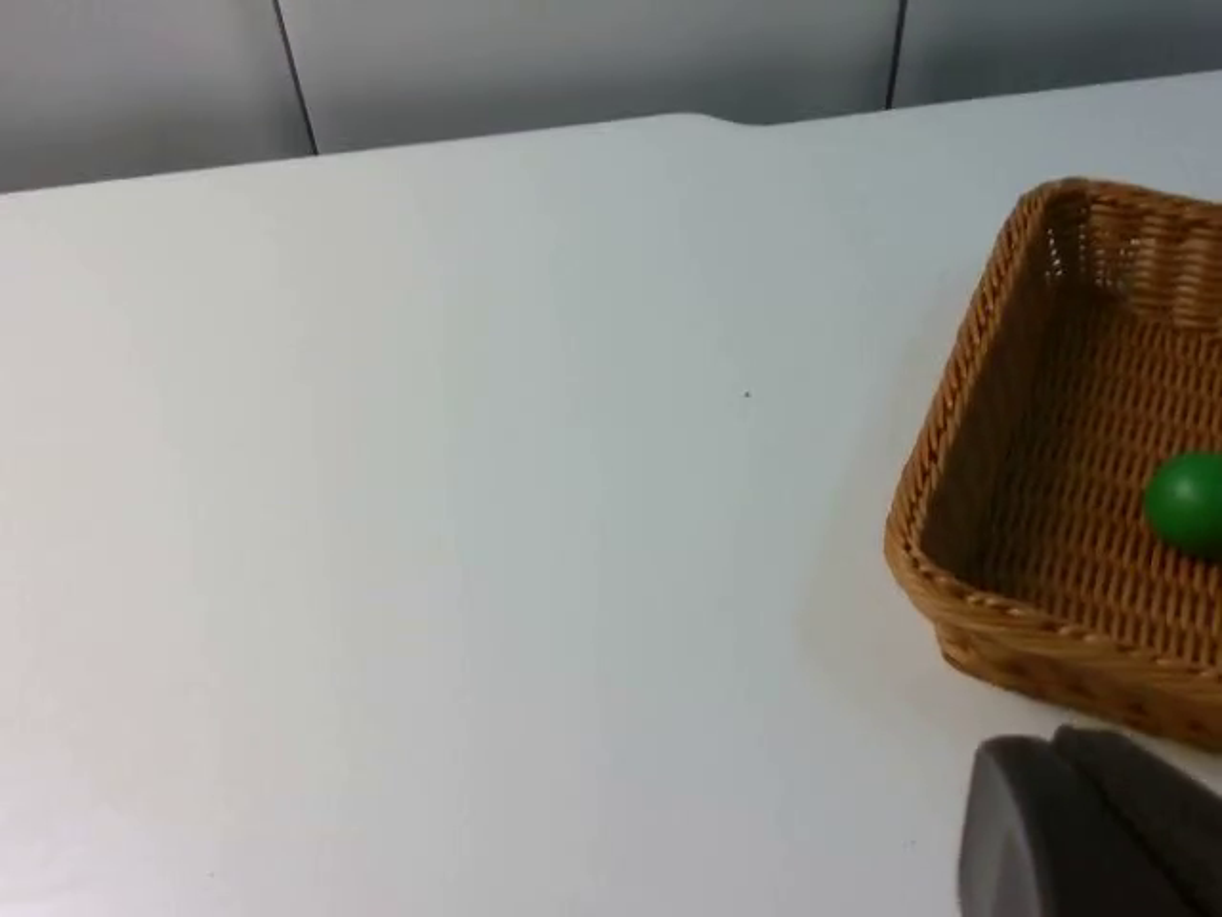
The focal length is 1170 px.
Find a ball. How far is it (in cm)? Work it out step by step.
Position in the image: (1188, 501)
Opposite edges: (1181, 453), (1181, 551)
Span in the image = 551 − 453 = 98 px
Physical span ≈ 4.0 cm
Distance = focal length × physical span ÷ span in the image = 1170 × 4.0 ÷ 98 = 47.8 cm
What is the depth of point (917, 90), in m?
0.81
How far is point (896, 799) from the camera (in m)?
0.43
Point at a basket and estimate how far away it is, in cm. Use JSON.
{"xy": [1041, 640], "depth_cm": 39.6}
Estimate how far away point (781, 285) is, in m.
0.64
